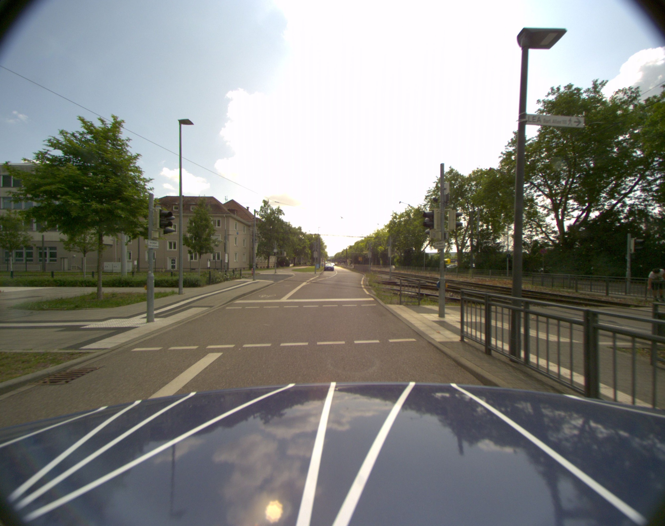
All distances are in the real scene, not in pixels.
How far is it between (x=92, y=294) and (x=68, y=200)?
5323 mm

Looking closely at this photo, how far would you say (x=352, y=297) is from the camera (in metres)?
8.68

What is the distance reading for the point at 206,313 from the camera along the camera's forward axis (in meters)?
8.07

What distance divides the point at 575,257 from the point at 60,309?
38.0 metres

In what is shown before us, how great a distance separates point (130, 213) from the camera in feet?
32.2

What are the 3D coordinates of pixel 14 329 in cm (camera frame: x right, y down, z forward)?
(-856, 170, 627)

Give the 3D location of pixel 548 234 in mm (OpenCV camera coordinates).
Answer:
(24524, -3587, 26736)

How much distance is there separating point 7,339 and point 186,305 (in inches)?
164

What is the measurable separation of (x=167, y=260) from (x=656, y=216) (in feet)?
192

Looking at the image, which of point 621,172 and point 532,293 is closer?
point 532,293

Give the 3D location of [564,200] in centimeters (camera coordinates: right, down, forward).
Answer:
(2770, -785, 2808)

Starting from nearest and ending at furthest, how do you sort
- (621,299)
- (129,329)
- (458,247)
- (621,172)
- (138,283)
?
(129,329) → (621,299) → (138,283) → (621,172) → (458,247)

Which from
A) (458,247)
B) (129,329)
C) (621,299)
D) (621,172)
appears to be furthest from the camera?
(458,247)

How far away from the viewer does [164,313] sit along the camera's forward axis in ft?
26.7

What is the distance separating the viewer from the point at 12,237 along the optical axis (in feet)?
58.9

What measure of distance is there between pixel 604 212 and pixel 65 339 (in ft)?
121

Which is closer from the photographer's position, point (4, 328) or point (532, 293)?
point (4, 328)

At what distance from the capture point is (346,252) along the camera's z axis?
7701cm

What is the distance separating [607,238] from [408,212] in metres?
45.1

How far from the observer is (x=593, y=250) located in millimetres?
22248

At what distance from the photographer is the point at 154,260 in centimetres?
4134

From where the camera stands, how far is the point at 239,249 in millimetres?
45862

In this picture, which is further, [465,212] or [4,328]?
[465,212]
